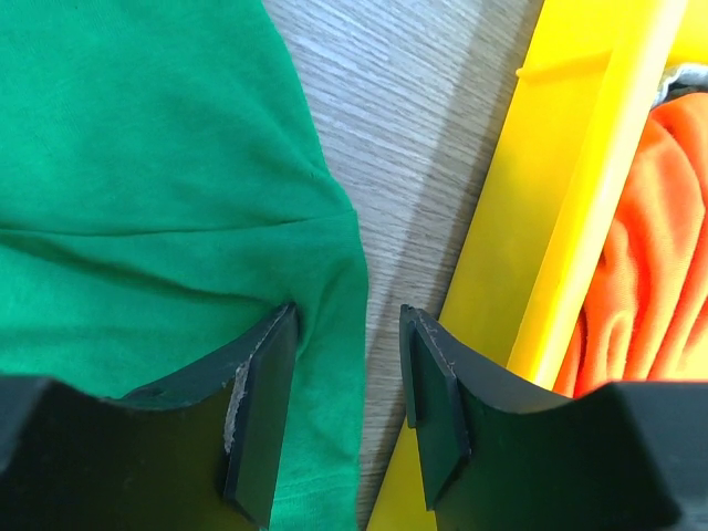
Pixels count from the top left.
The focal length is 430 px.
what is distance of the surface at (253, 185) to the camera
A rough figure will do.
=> Roughly 14 centimetres.
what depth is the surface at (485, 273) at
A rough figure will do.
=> Roughly 17 centimetres.
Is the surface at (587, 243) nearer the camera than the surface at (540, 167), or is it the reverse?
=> The surface at (587, 243).
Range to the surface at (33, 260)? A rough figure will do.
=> Roughly 12 centimetres.
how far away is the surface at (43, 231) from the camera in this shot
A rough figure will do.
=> Roughly 12 centimetres.
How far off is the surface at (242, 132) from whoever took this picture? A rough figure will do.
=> Roughly 13 centimetres.
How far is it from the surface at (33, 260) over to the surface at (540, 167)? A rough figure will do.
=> Roughly 17 centimetres.
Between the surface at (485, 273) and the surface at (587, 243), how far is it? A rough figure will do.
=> Roughly 5 centimetres.
